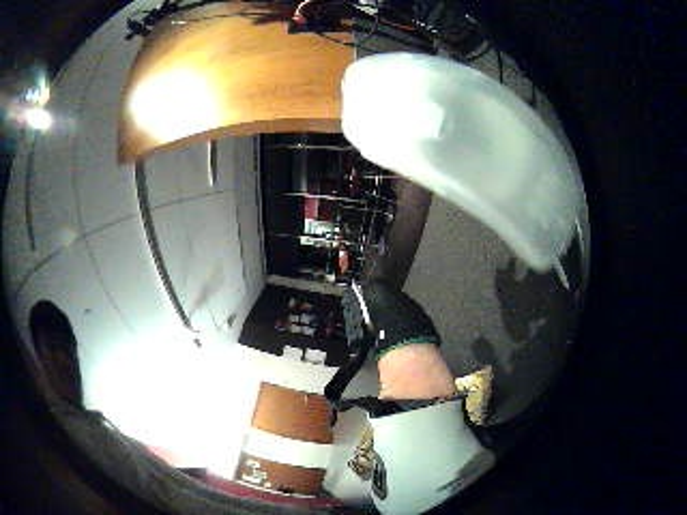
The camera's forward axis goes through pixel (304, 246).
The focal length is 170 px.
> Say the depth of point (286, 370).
274.3 cm
